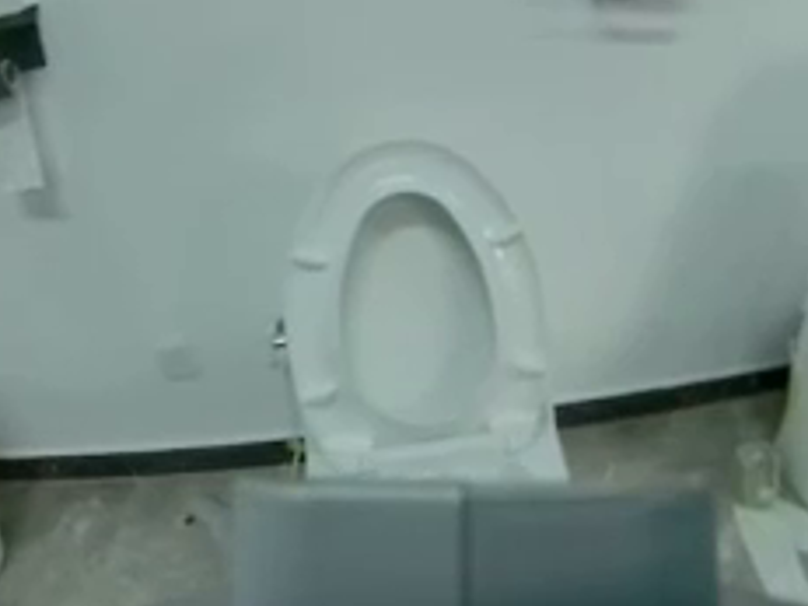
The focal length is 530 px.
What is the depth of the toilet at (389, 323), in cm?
68.6
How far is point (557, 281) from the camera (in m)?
1.08
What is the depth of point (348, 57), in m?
0.81
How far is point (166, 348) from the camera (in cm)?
104.6
